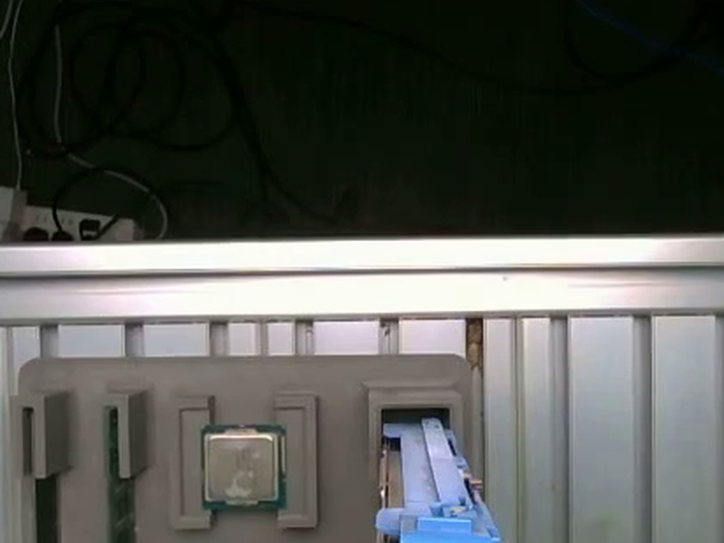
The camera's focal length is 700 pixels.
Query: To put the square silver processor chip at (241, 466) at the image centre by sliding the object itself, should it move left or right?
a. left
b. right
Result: b
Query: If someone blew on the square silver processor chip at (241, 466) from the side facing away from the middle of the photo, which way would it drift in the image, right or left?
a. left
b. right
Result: b
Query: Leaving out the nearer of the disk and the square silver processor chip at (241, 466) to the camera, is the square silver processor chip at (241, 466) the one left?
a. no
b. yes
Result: b
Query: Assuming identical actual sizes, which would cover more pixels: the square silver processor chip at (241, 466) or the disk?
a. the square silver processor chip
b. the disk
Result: b
